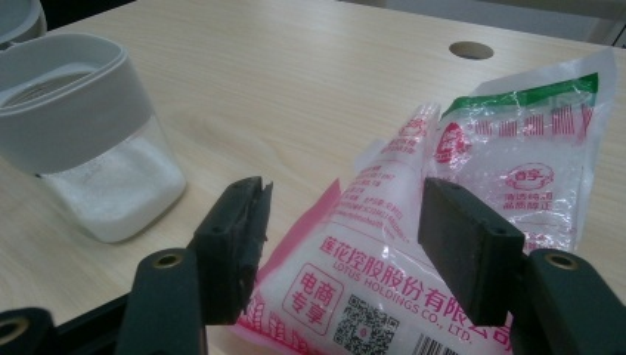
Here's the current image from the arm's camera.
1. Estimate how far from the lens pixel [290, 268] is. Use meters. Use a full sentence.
From the viewpoint of this photo, pixel [290, 268] is 0.153 meters away.
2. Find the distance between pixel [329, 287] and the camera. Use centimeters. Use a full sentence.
Pixel [329, 287] has a depth from the camera of 13.8 centimeters.
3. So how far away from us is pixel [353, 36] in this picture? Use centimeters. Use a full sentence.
Pixel [353, 36] appears at a camera distance of 41.8 centimeters.
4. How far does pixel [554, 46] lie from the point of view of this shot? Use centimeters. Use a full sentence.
The camera is separated from pixel [554, 46] by 37.6 centimeters.
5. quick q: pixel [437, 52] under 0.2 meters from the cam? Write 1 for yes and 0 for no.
0
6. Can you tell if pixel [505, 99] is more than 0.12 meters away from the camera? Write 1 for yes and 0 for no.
1
